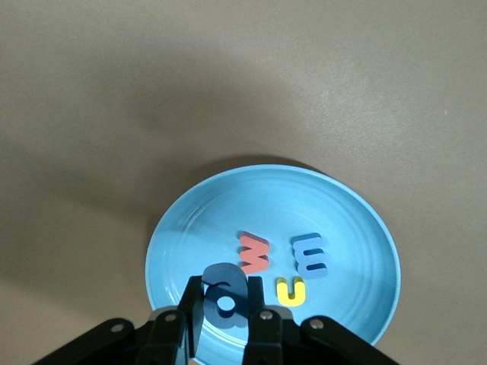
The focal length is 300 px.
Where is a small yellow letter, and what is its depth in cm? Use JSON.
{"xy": [294, 299], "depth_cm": 24.4}
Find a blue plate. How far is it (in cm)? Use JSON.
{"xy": [278, 203], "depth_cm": 22.9}
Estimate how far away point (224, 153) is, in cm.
22.6
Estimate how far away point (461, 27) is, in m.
0.192
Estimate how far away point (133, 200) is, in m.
0.242
